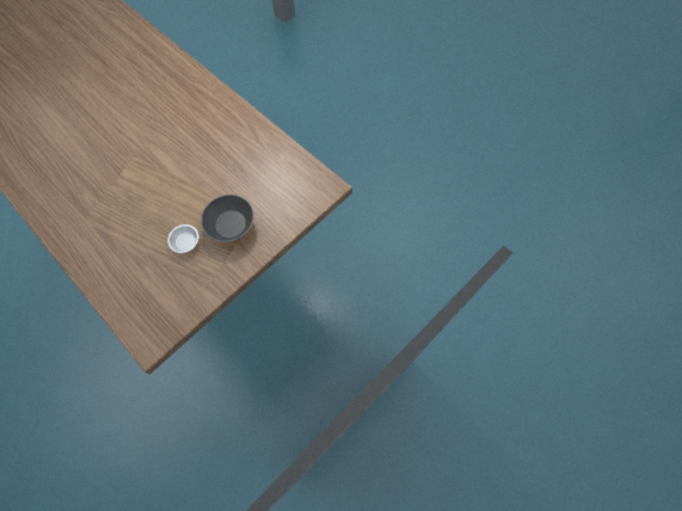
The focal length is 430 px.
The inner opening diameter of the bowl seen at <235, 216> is 113 millimeters.
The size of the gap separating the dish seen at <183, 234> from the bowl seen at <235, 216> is 22 millimeters.
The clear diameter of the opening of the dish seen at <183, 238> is 62 millimeters.
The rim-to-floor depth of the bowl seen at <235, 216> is 30 millimeters.
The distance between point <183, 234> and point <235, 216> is 126 millimeters.
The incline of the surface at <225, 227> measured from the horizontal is 0°.
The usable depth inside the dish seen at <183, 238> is 15 millimeters.
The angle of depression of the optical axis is 66°.
